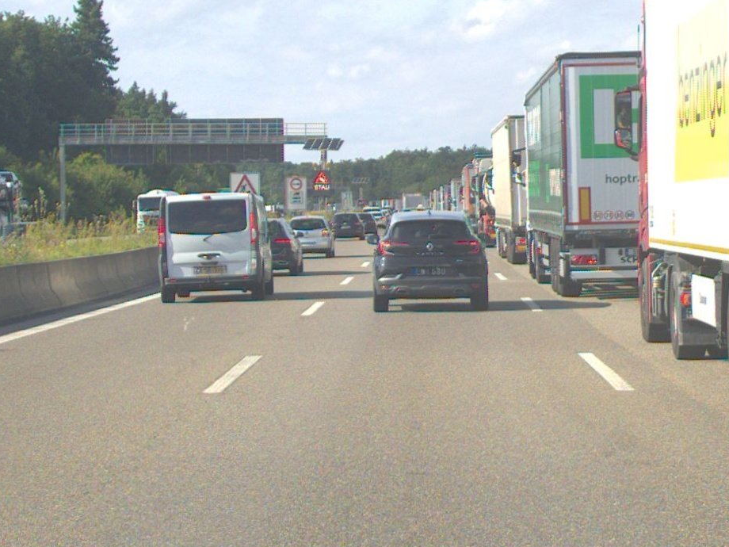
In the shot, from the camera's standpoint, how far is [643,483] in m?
15.1

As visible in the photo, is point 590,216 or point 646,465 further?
point 590,216

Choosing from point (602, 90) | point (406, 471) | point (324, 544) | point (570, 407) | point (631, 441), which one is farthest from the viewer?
point (602, 90)

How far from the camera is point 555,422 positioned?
763 inches

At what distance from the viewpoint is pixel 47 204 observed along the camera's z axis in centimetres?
5471

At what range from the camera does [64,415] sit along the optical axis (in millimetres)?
20467

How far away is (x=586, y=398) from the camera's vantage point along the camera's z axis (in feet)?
72.2

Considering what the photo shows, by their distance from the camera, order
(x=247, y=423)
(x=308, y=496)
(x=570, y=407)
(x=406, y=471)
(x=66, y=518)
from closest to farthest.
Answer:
(x=66, y=518) < (x=308, y=496) < (x=406, y=471) < (x=247, y=423) < (x=570, y=407)

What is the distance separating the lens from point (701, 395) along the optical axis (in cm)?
2207

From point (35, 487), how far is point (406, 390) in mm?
8354

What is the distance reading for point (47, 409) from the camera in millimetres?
21289

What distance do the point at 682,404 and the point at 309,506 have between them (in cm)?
765

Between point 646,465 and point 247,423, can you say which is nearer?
point 646,465

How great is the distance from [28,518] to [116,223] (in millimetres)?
45405

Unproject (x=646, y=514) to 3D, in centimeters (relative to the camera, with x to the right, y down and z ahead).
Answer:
(142, 121, 1371)

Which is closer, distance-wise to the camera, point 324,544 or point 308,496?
point 324,544

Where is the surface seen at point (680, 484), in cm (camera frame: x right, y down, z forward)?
(175, 116, 1503)

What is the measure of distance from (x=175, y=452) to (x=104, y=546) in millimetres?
4846

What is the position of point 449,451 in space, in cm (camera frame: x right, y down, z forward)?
(54, 113, 1731)

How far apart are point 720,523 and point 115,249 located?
4316 centimetres

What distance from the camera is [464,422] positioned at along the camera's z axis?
19374mm

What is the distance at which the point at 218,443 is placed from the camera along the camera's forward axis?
17994 mm

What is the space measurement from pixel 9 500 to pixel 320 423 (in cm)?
520
